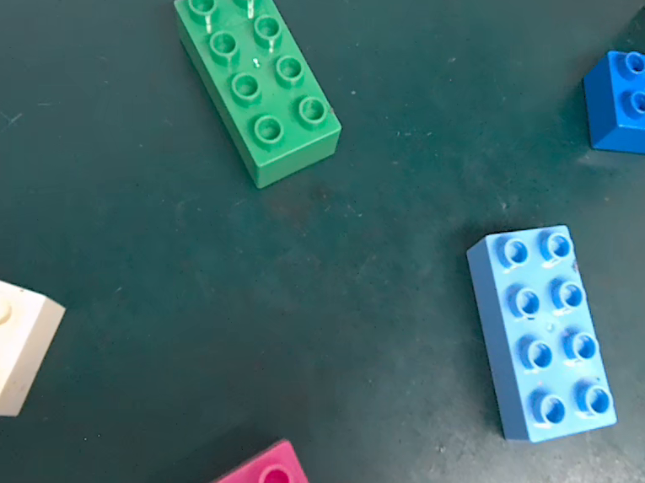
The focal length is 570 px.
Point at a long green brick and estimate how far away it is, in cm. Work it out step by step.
Location: (279, 118)
Edge pixels: (211, 99), (301, 52)
Size in pixels = √((301 - 211)² + (99 - 52)²) = 102 px
Physical size ≈ 3.3 cm
Depth = focal length · physical size / size in pixels = 570 · 3.3 / 102 = 18.4 cm
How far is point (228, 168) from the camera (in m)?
0.196
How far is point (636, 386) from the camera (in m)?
0.203
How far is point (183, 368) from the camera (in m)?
0.176
